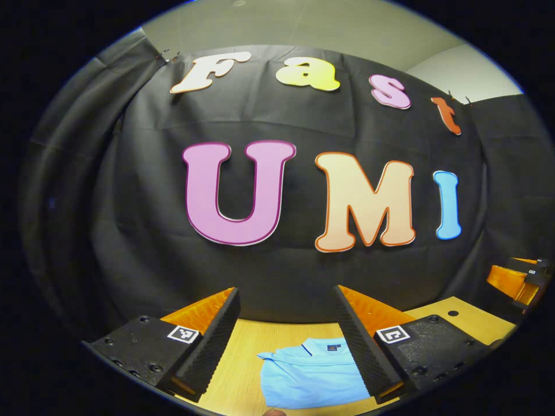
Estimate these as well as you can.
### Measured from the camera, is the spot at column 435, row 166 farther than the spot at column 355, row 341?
Yes

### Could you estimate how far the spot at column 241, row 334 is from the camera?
Around 16.4in

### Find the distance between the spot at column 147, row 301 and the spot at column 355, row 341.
Around 27.1in

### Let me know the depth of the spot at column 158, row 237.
Around 18.1in

